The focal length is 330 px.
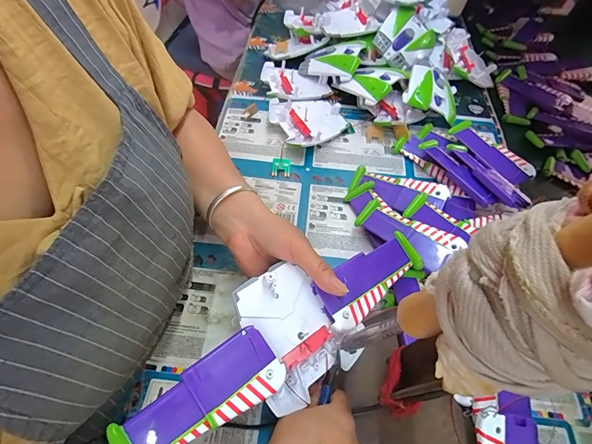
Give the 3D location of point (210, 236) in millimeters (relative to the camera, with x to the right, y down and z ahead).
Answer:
(-106, 17, 402)

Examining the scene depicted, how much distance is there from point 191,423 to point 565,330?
0.234 meters

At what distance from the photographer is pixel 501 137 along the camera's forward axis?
508 mm

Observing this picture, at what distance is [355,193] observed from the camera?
43.5 centimetres

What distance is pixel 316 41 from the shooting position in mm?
570

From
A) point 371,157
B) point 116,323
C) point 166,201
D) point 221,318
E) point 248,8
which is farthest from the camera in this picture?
point 248,8

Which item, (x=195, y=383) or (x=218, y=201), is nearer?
(x=195, y=383)

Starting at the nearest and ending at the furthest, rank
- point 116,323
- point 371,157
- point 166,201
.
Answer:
point 116,323 → point 166,201 → point 371,157

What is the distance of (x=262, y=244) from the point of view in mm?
302

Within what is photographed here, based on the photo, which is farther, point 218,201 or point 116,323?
point 218,201

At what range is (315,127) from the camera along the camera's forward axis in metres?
0.487

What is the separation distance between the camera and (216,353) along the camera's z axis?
25.2 centimetres

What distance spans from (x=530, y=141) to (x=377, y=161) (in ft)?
0.834

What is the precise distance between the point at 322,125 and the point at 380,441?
39.7 centimetres

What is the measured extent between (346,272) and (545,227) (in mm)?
218

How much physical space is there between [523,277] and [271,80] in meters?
0.526

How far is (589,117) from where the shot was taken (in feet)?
1.760

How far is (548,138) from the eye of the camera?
51.1 centimetres

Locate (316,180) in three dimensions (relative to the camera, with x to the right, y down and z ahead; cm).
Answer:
(2.8, -5.8, 45.6)

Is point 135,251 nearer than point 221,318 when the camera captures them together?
Yes

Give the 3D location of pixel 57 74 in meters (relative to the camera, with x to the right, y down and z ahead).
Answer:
(-0.144, -0.089, 0.196)

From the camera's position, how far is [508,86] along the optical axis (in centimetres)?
56.6

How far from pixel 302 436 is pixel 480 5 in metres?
0.861
